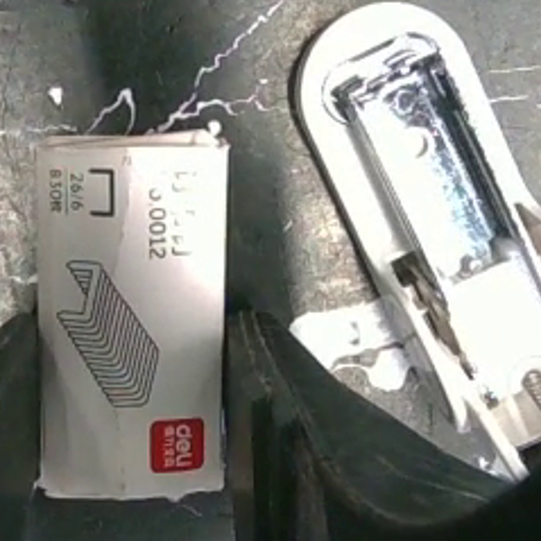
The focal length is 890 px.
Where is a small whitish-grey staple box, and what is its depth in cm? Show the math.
Pixel: (130, 207)
Endpoints: (132, 139), (132, 499)
Span in pixels = 499 - 139 = 360 px
True span ≈ 5.5 cm
Distance = focal length × true span / span in pixels = 890 × 5.5 / 360 = 13.6 cm
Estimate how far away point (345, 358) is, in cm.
15.4
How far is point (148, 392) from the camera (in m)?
0.13
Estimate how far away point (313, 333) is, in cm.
15.3
